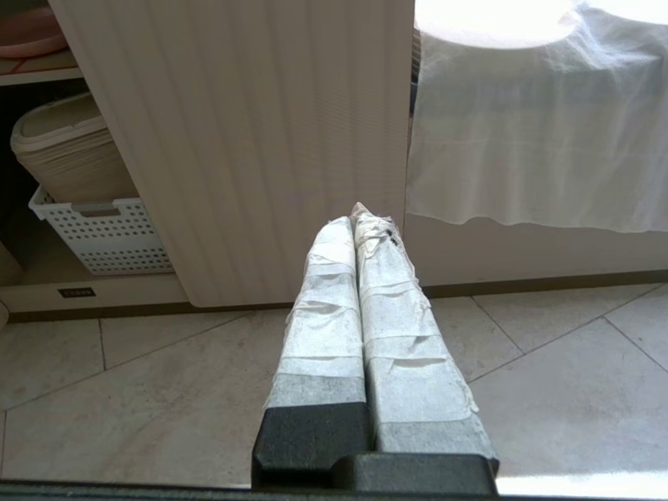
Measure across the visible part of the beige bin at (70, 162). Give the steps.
Physical size ~ 18.0 cm
Edge pixels: (44, 105), (89, 202)
Size in pixels = sqrt((89 - 44)**2 + (202 - 105)**2) = 107 px
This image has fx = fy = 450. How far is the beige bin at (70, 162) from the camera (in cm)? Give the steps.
Distance = focal length * physical size / size in pixels = 450 * 18.0 / 107 = 75.7 cm
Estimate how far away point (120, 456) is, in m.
0.740
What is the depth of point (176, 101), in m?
0.577
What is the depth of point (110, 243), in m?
0.863
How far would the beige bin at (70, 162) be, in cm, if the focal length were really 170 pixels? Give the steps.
Distance = focal length * physical size / size in pixels = 170 * 18.0 / 107 = 28.6 cm
